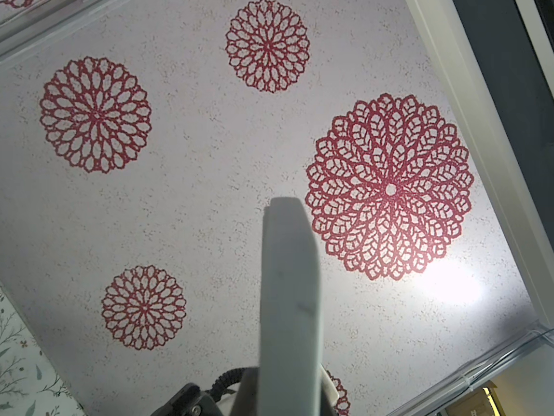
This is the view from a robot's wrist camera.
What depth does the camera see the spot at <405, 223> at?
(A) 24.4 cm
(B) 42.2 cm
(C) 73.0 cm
C
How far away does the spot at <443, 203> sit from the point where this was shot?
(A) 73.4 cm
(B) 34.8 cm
A
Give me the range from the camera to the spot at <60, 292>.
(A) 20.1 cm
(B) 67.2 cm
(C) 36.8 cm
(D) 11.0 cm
B
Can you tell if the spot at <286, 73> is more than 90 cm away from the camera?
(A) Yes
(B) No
B
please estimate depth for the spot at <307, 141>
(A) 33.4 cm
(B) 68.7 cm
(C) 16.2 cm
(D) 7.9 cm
B
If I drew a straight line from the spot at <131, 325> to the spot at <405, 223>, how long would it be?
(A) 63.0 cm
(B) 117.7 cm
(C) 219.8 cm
A
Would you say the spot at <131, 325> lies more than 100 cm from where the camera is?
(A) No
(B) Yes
A
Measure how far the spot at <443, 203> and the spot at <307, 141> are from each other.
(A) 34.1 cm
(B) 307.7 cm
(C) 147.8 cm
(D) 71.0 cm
A
